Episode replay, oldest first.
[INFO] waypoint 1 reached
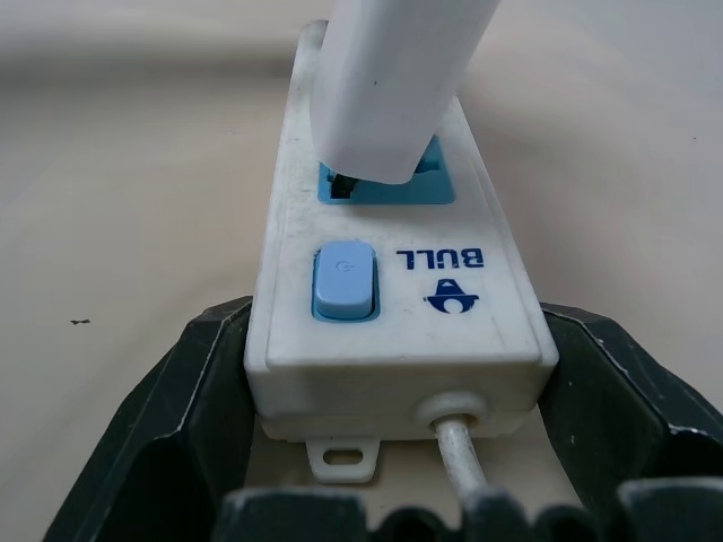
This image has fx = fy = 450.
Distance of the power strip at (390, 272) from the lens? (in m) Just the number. 0.086
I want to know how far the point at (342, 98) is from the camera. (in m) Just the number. 0.077
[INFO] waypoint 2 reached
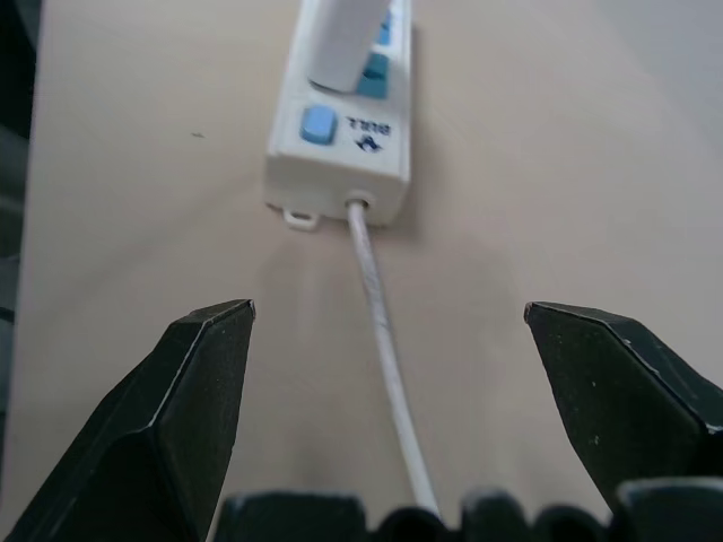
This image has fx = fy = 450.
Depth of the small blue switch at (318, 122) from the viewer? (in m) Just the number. 0.178
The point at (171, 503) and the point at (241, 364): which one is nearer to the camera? point at (171, 503)
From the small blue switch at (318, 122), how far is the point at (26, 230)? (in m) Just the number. 0.120
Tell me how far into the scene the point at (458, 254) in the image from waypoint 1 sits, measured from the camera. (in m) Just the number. 0.090
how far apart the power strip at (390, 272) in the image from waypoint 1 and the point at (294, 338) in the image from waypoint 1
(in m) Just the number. 0.023
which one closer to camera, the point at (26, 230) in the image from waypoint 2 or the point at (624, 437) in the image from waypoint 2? point at (624, 437) in the image from waypoint 2
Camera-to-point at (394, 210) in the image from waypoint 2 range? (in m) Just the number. 0.195
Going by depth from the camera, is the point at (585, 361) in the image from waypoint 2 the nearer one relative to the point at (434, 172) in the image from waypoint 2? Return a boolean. true
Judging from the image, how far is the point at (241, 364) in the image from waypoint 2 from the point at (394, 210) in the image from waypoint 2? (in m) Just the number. 0.116
